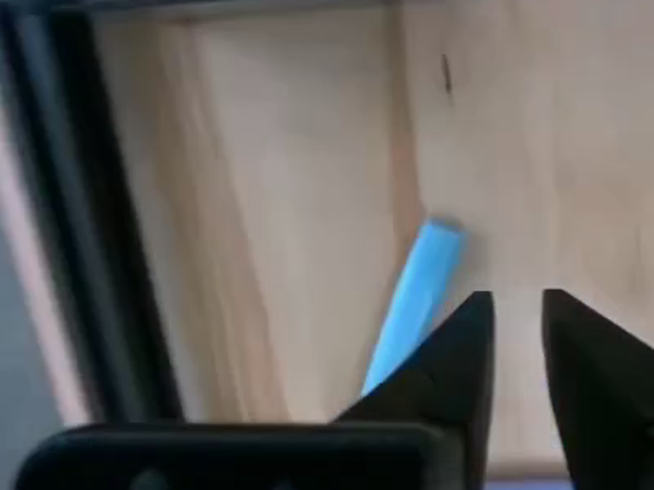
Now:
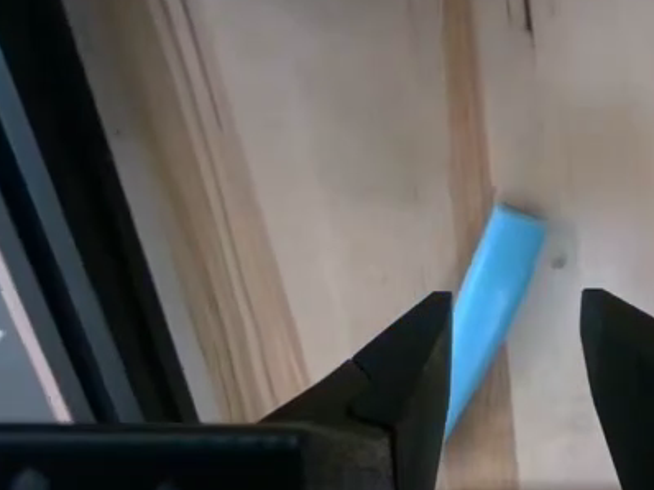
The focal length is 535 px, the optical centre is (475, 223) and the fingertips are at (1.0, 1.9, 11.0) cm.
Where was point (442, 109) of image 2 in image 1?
[386, 146]
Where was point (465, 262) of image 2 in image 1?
[403, 265]
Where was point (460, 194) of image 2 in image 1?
[398, 212]
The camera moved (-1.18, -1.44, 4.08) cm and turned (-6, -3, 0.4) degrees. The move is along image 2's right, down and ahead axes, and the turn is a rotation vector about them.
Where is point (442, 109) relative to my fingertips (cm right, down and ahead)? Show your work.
Match in image 1: (386, 146)
Lens distortion: small
With the camera's turn undone = (386, 146) rotated by (6, 3, -0.4) degrees = (412, 89)
Disparity in x = 412 - 442 = -30 px
Pixels from centre = 412 - 475 = -63 px
Depth = (focal length * move right - pixels from centre * move ahead) / disparity = (535 * (-1.18) - (-63) * 4.08) / (-30) = (-631.3 - (-257.04)) / (-30) = -374.26 / (-30) = 12.5 cm
Right of the camera = (x - centre x) * depth / focal length = (442 - 475) * 12.5 / 535 = -0.8 cm
Down from the camera = (y - centre y) * depth / focal length = (109 - 223) * 12.5 / 535 = -2.7 cm
Offset = (right, down, depth) - fingertips = (-0.8, -2.7, 12.5) - (1.0, 1.9, 11.0) = (-1.8, -4.6, 1.5) cm
Between the fingers? no
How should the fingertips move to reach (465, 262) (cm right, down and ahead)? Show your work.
Match in image 1: (403, 265)
Lens distortion: small
With the camera's turn undone = (403, 265) rotated by (6, 3, -0.4) degrees = (432, 209)
Disparity in y = 209 - 262 = -53 px
Pixels from centre = 209 - 223 = -14 px
Depth = (focal length * move down - pixels from centre * move ahead) / disparity = (535 * (-1.44) - (-14) * 4.08) / (-53) = (-770.4 - (-57.12)) / (-53) = -713.28 / (-53) = 13.5 cm
Right of the camera = (x - centre x) * depth / focal length = (465 - 475) * 13.5 / 535 = -0.3 cm
Down from the camera = (y - centre y) * depth / focal length = (262 - 223) * 13.5 / 535 = 1.0 cm
Offset = (right, down, depth) - fingertips = (-0.3, 1.0, 13.5) - (1.0, 1.9, 11.0) = (-1.3, -0.9, 2.5) cm
Between the fingers? no
